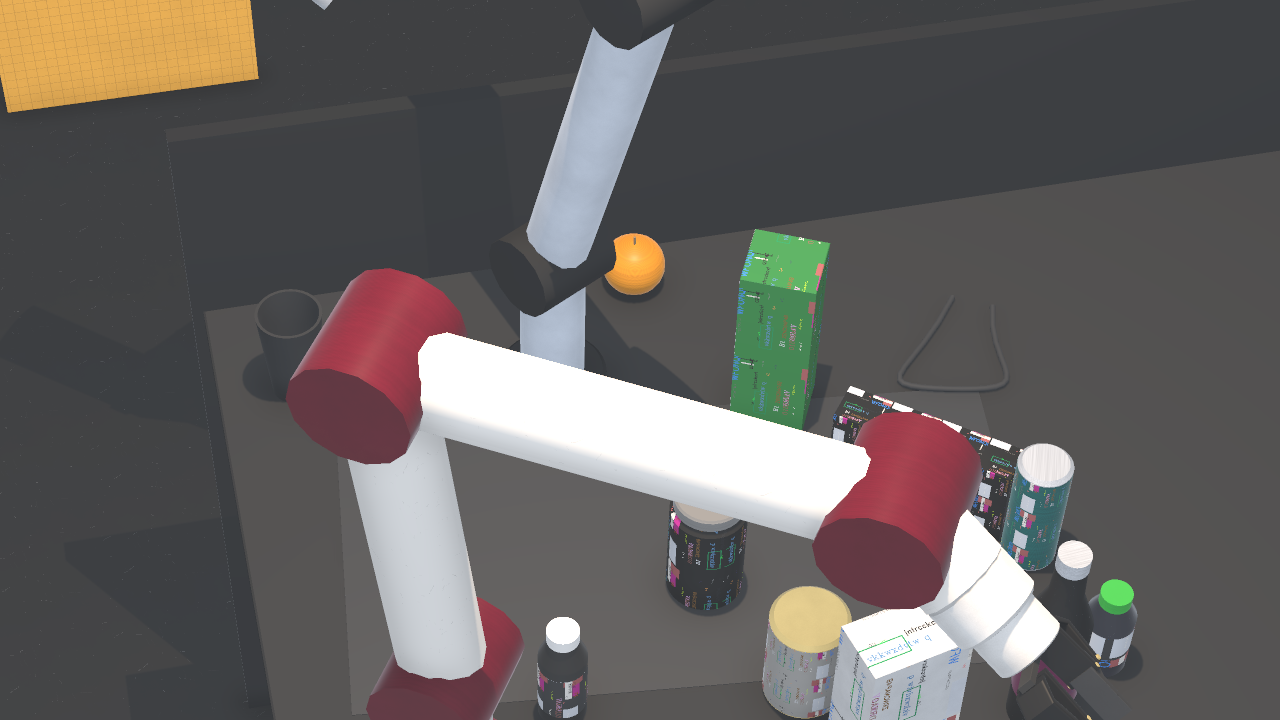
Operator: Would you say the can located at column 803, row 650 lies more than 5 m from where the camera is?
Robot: No.
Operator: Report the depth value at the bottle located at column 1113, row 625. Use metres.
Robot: Approx. 2.43 m.
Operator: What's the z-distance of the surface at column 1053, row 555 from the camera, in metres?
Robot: Approx. 2.56 m.
